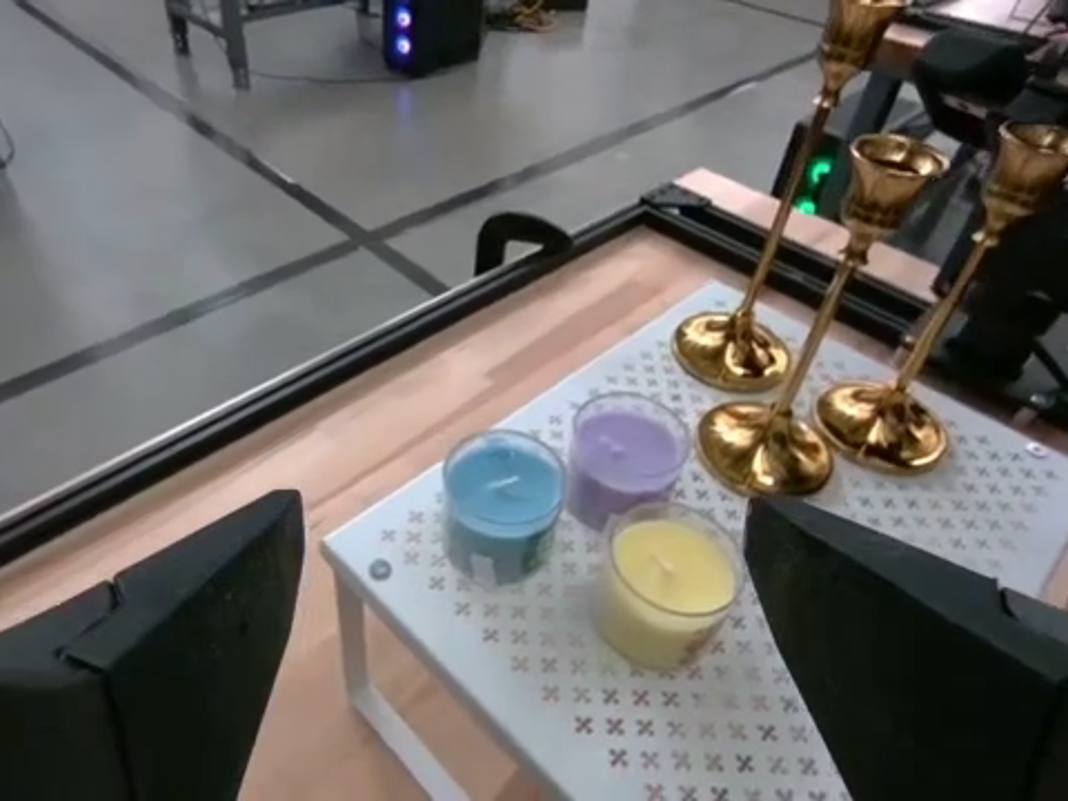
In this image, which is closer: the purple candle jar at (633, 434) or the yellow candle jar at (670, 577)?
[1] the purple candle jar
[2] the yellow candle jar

2

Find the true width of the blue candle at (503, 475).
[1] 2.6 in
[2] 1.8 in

2

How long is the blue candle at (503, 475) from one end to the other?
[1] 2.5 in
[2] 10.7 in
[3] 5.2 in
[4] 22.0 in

1

